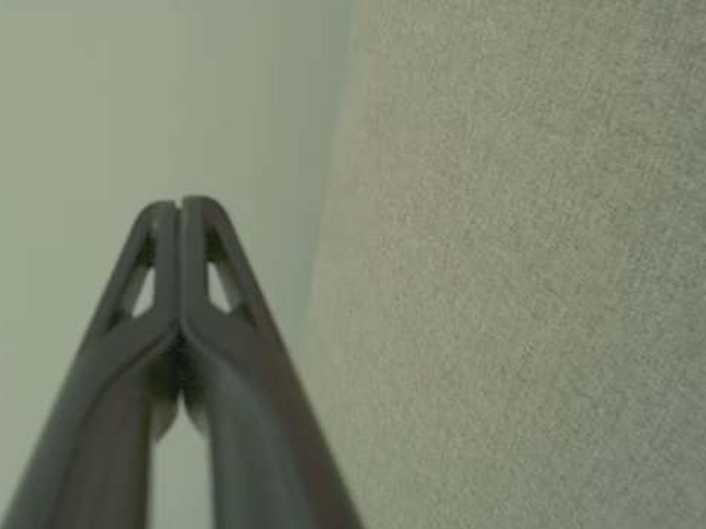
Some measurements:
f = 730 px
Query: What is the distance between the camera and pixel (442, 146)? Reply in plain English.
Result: About 13.7 inches from the camera.
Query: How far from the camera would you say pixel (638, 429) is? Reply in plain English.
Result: Its depth is about 10.1 inches.
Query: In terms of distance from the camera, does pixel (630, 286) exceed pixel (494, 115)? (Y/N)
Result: N
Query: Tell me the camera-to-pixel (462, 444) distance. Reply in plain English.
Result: That's 14.2 inches.
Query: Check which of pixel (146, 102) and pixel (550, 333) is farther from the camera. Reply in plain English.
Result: pixel (146, 102)
